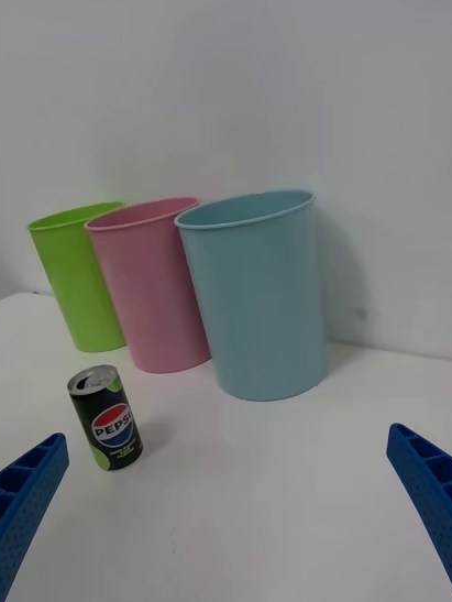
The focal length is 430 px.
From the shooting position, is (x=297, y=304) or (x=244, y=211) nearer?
(x=297, y=304)

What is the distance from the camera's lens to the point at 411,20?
42.0cm

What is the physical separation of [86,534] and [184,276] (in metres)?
0.32

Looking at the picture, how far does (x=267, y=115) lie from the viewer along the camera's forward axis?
54.0 cm

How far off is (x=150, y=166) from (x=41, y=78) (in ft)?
0.90

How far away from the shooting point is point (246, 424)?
0.49 metres

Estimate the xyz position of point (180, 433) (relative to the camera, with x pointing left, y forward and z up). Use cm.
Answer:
(5.2, 49.3, -15.2)

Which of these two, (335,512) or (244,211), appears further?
(244,211)

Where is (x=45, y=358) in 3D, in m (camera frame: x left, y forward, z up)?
(0.315, 0.750, -0.100)

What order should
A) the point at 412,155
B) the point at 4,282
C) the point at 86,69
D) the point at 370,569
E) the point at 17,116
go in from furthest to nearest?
the point at 4,282, the point at 17,116, the point at 86,69, the point at 412,155, the point at 370,569

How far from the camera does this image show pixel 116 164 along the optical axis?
0.73 m

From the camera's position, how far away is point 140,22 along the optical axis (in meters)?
0.60

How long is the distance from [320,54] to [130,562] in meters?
0.54

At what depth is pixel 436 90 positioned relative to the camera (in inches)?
16.94

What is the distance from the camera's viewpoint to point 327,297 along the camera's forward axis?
0.60 m

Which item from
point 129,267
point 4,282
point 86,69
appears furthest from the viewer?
point 4,282

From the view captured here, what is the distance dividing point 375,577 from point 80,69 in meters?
0.77

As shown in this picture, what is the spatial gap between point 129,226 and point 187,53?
0.24 meters

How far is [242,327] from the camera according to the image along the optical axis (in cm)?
48.6

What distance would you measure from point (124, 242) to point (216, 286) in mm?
148

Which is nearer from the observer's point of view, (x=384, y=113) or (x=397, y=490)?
(x=397, y=490)

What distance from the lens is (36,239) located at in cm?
66.9

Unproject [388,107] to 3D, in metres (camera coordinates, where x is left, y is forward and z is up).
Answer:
(-0.171, 0.460, 0.203)
